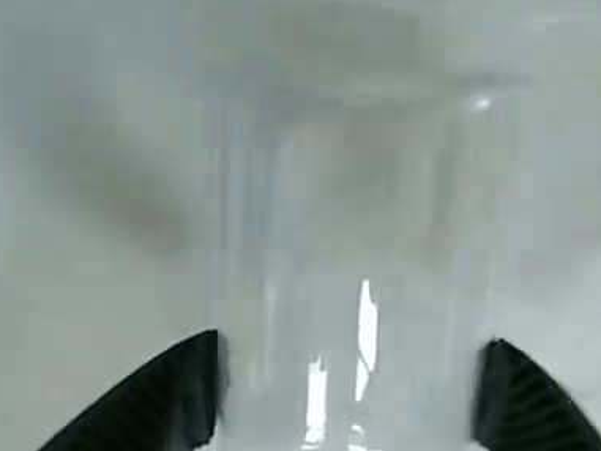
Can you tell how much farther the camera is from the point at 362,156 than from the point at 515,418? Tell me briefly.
It's 1.4 in farther away.
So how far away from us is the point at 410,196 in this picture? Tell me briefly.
I'd estimate 5.9 in.
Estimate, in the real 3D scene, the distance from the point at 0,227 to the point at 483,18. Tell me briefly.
They're about 3.9 in apart.
